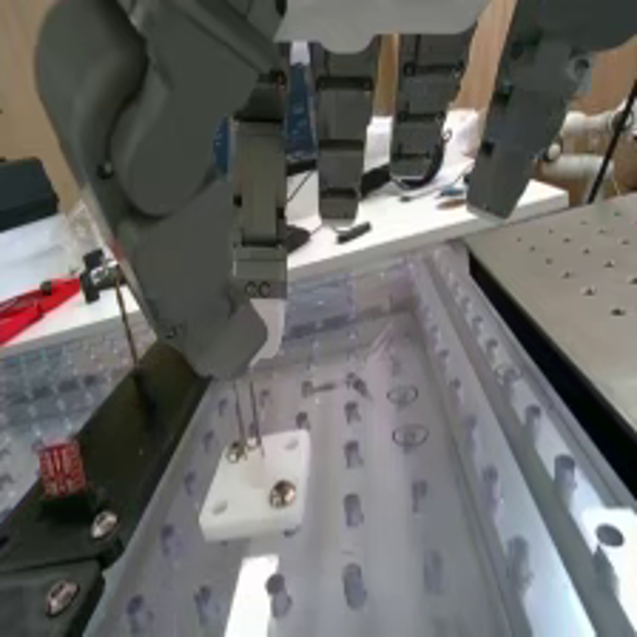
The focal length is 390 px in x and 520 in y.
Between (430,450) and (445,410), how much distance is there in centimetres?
2.1

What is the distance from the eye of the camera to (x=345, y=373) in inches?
8.51

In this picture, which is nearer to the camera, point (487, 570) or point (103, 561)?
point (487, 570)

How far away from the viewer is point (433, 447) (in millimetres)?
155

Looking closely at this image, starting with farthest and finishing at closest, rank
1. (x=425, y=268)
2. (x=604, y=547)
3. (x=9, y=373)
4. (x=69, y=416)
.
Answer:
(x=9, y=373) → (x=425, y=268) → (x=69, y=416) → (x=604, y=547)

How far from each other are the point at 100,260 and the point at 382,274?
0.986 meters

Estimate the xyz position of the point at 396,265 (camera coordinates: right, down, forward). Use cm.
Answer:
(6.3, -3.3, 33.4)

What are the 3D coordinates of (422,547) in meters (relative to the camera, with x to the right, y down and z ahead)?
(0.031, 0.055, 0.123)

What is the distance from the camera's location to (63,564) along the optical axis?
0.471 ft

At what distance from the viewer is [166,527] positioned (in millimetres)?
156

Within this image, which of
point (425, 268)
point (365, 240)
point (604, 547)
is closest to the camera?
point (604, 547)

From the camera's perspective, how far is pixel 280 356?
0.831 ft

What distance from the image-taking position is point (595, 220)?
30.3 centimetres

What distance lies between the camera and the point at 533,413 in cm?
15.5

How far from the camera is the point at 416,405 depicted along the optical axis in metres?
0.178

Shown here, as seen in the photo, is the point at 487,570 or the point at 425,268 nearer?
the point at 487,570

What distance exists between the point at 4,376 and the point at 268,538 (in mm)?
357

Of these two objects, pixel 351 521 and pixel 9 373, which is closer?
pixel 351 521

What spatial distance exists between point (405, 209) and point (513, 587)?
0.707 metres

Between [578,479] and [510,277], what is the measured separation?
155 millimetres

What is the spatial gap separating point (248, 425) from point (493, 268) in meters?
0.192

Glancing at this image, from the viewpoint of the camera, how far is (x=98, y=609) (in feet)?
0.437

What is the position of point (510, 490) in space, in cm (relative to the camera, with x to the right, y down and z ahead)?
(6.3, 4.4, 13.1)
